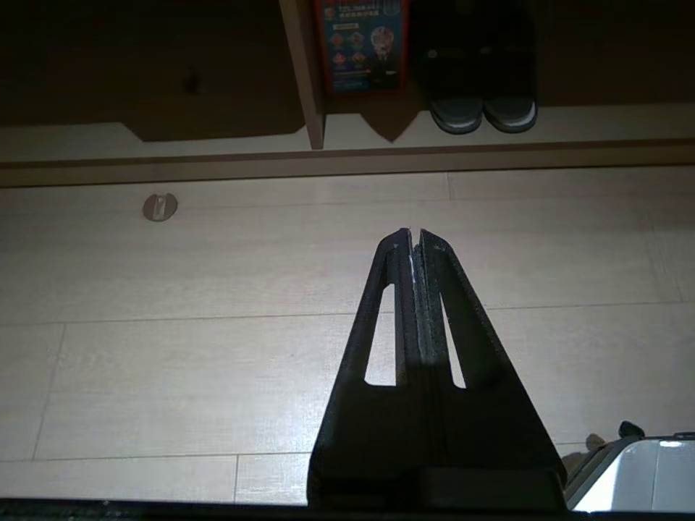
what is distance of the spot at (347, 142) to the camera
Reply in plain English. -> The distance from the camera to the spot at (347, 142) is 770 mm.
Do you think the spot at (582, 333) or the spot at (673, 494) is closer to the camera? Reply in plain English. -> For the spot at (582, 333) versus the spot at (673, 494), closer to the camera is the spot at (673, 494).
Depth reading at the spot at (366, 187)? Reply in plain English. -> The spot at (366, 187) lies at roughly 819 mm from the camera.
